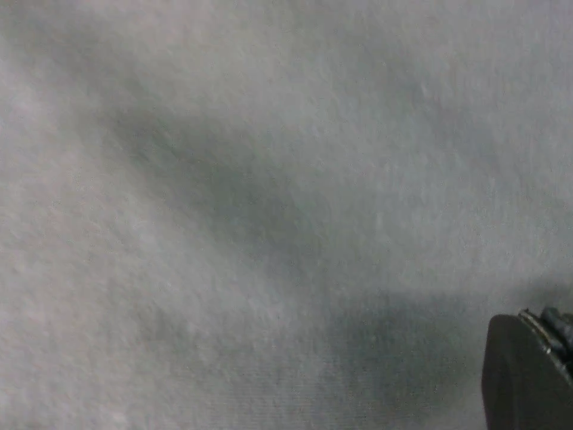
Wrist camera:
Does the spot at (x=532, y=43) lie farther from the camera than the spot at (x=534, y=397)?
Yes
I'd like the distance from the camera to the spot at (x=493, y=33). Answer in cm. No need to be exact.
Somewhere near 12 centimeters.
What depth does the camera see the spot at (x=432, y=48) at, in cm? No need to be exact.
The depth is 12 centimeters.
Measure the straight-line distance from the spot at (x=432, y=48) to the spot at (x=299, y=22). Answer in cm. No need to be exact.
Somewhere around 3 centimeters.
How far does the camera sit from the spot at (x=501, y=29), in cm? No need to be exact.
It's about 12 centimeters away.
Looking at this photo, what's the depth of the spot at (x=299, y=22), in cm? No need to be exact.
About 11 centimeters.
the depth at the spot at (x=542, y=322), in cm? No need to be exact.
Estimated at 11 centimeters.
